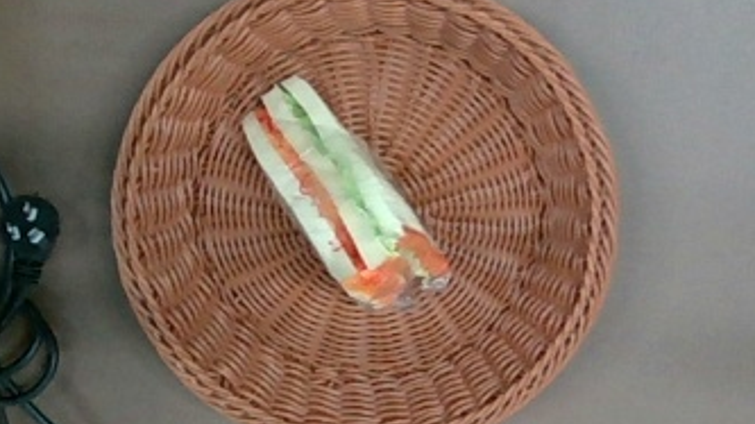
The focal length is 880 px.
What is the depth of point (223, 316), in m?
0.564
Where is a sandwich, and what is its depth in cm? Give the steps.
Location: (343, 193)
Endpoints: (300, 224), (380, 172)
Span in the image = √((380 - 300)² + (224 - 172)²) = 95 px
Actual span ≈ 5.0 cm
Depth = focal length · actual span / span in the image = 880 · 5.0 / 95 = 46.3 cm
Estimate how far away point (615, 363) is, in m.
0.593
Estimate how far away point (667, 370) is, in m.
0.594
